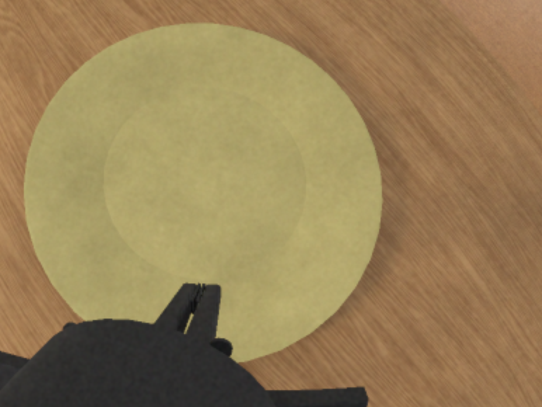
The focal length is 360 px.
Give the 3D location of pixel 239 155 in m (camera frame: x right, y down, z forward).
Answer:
(-0.024, -0.037, 0.270)

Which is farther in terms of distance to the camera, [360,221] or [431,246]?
[431,246]

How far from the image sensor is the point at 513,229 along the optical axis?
32.4cm

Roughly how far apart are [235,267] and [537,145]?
41.0 cm

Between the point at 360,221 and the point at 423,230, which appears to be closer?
the point at 360,221

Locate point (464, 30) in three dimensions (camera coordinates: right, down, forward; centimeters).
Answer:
(26.7, -23.2, 40.4)

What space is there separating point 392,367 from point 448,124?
9.60 inches

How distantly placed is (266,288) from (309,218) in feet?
0.204

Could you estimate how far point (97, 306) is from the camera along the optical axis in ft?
0.665

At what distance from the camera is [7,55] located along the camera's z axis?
25.0cm

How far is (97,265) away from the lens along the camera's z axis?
21.6cm

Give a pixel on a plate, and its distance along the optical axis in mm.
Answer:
[204,184], 258 mm

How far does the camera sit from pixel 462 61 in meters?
0.380

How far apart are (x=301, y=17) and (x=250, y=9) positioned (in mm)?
53

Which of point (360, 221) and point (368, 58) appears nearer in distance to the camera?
point (360, 221)

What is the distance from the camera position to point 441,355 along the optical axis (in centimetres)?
26.7

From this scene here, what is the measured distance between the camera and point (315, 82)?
28.9 centimetres

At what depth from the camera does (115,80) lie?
0.831 feet
